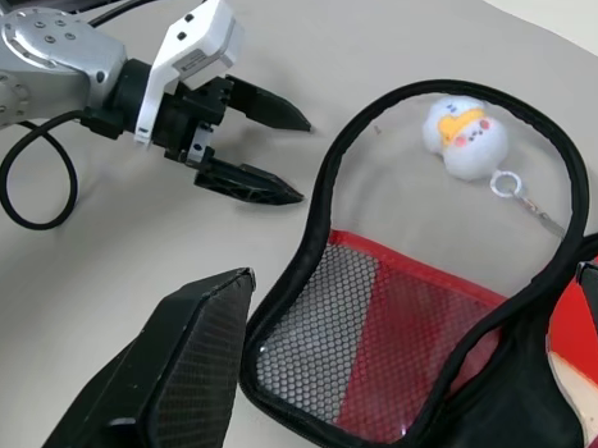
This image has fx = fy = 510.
How big is the white plush charm near (469, 137) along its longest side?
Answer: 6.6 cm.
Estimate the white plush charm near (469, 137)'s real width, not how big it looks in the image.
Answer: 4.1 cm.
